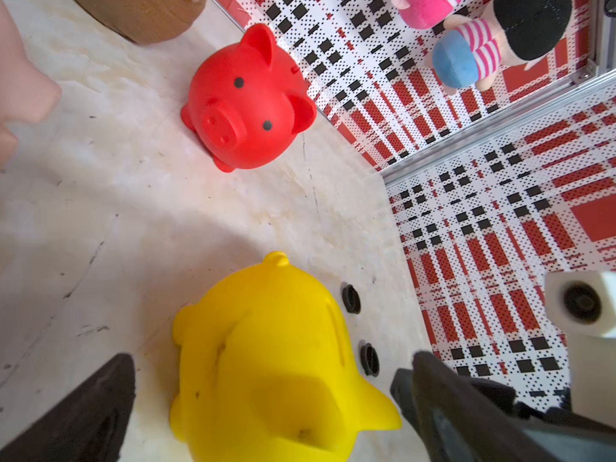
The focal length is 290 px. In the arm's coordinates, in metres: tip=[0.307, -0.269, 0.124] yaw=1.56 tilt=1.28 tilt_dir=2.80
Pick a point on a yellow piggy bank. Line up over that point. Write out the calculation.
Yellow piggy bank: at (277, 401)
Where the gripper would land: (113, 398)
Gap right in the image ≈ 0.029 m
Gap up in the image ≈ -0.006 m
Image right, in the arm's axes = (cos(yaw), sin(yaw)) = (cos(1.56), sin(1.56)) = (0.011, 1.000)
Image up, in the arm's axes = (-sin(yaw), cos(yaw)) = (-1.000, 0.011)
Move = gap right * image right + gap up * image up = 0.029 * (0.011, 1.000) + (-0.006) * (-1.000, 0.011) = (0.006, 0.029) m
New position = tip + move = (0.307, -0.269) + (0.006, 0.029) = (0.313, -0.240) m
Length of the move = sqrt(0.006^2 + 0.029^2) = 0.030 m
Lined up already (within 0.02 m)? 0.030 >= 0.02, so no
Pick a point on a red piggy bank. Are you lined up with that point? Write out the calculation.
Red piggy bank: at (248, 109)
Where the gripper would land: (113, 398)
Gap right in the image ≈ 0.010 m
Gap up in the image ≈ 0.175 m
Image right, in the arm's axes = (cos(yaw), sin(yaw)) = (cos(1.56), sin(1.56)) = (0.011, 1.000)
Image up, in the arm's axes = (-sin(yaw), cos(yaw)) = (-1.000, 0.011)
Move = gap right * image right + gap up * image up = 0.010 * (0.011, 1.000) + 0.175 * (-1.000, 0.011) = (-0.175, 0.012) m
New position = tip + move = (0.307, -0.269) + (-0.175, 0.012) = (0.132, -0.257) m
Length of the move = sqrt((-0.175)^2 + 0.012^2) = 0.175 m
Lined up (within 0.02 m)? 0.175 >= 0.02, so no
